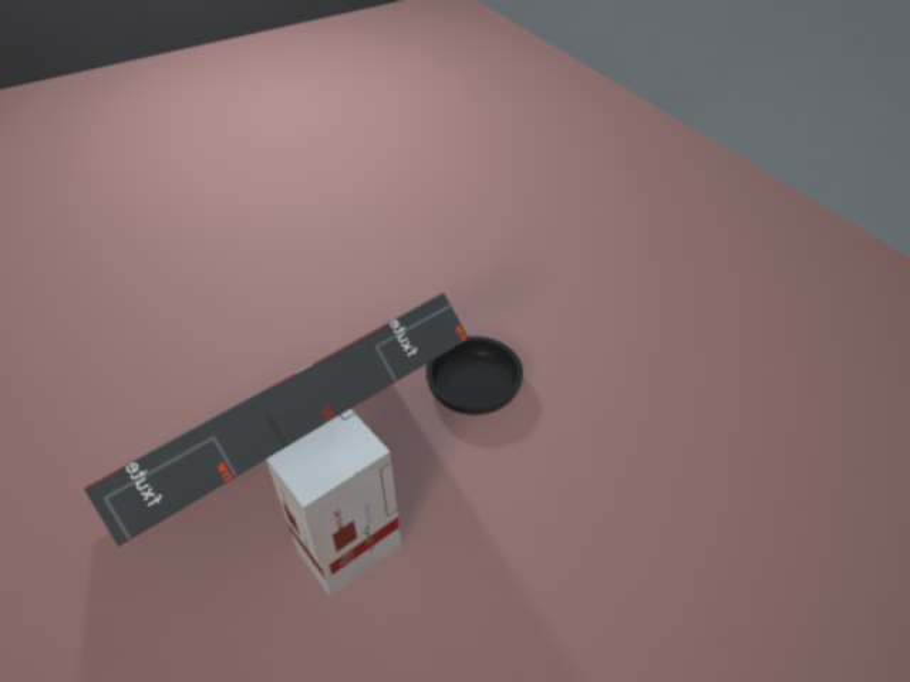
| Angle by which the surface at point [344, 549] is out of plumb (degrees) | 0 |
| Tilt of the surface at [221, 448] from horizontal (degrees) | 41 |
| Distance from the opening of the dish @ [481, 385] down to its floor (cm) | 1.0 |
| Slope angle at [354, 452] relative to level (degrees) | 0 |
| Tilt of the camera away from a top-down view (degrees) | 45 |
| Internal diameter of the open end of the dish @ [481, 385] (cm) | 5.5 |
